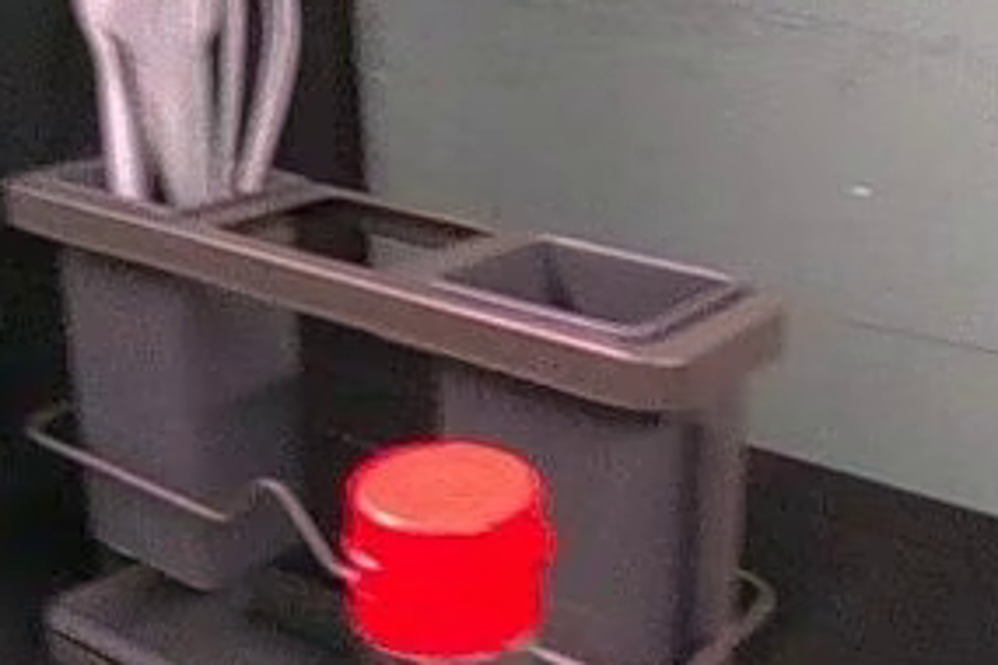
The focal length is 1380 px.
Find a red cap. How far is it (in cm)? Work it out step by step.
Pixel: (446, 540)
Edge pixels: (448, 442), (448, 659)
Size in pixels = 659 − 442 = 217 px
Physical size ≈ 3.3 cm
Distance from the camera = focal length × physical size / size in pixels = 1380 × 3.3 / 217 = 21.0 cm
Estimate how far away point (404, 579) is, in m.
0.197
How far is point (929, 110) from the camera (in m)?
0.841
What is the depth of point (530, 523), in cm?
20.4
